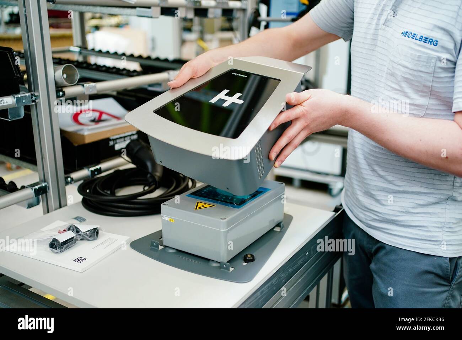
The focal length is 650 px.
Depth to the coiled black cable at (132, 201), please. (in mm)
1487 mm

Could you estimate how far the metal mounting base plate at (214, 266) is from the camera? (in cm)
125.5 cm

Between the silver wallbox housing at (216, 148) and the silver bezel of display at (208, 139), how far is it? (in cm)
3.4 cm

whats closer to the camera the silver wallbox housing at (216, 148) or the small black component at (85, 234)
the silver wallbox housing

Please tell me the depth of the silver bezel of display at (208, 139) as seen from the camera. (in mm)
1172 mm

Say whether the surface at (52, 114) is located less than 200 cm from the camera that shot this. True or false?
true

